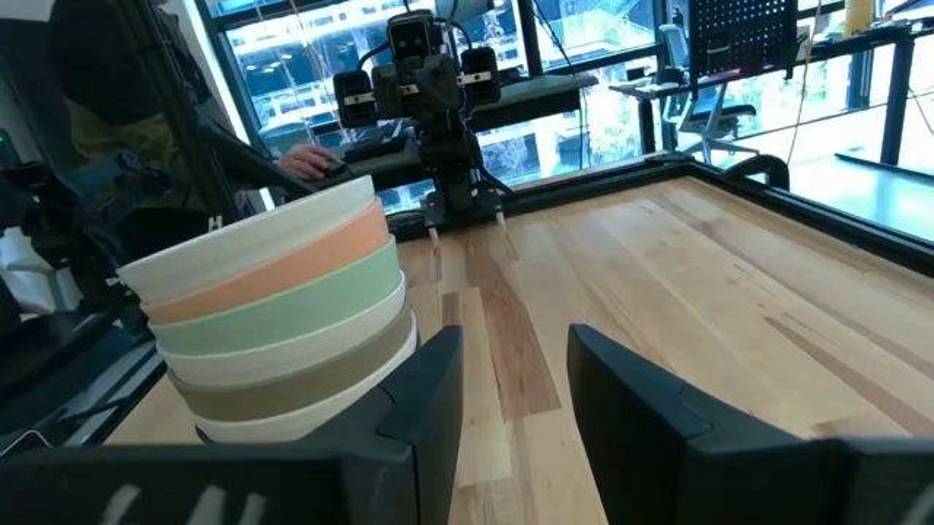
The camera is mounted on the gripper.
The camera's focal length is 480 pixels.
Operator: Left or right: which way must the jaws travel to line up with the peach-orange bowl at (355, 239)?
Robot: Left.
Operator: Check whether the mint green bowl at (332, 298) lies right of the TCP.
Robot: No.
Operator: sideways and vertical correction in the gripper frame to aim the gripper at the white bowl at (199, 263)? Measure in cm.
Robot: Left: 14.0 cm and down: 2.2 cm.
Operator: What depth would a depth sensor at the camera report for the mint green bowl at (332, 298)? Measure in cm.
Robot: About 24.7 cm.
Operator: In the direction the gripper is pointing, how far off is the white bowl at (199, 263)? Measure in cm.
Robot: About 11.0 cm.
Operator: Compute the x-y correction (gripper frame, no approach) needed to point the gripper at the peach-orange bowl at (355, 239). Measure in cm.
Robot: Left: 7.7 cm and down: 2.3 cm.
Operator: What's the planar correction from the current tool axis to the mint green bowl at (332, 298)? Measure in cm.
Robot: Left: 8.6 cm and down: 4.8 cm.
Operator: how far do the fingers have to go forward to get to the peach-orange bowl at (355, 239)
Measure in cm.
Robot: About 15.0 cm.
